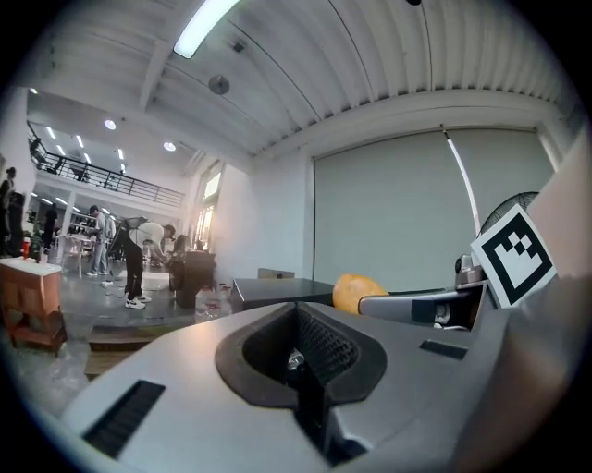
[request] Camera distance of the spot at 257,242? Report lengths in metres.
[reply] About 2.119 metres from the camera.
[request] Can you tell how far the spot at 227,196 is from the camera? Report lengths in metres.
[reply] Roughly 3.064 metres from the viewpoint.
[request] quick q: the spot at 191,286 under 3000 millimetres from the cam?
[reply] yes
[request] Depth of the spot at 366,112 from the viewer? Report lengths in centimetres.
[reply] 140.4 centimetres or so.
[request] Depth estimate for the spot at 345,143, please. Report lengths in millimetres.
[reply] Somewhere near 1818 millimetres.
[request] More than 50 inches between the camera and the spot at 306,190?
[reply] yes
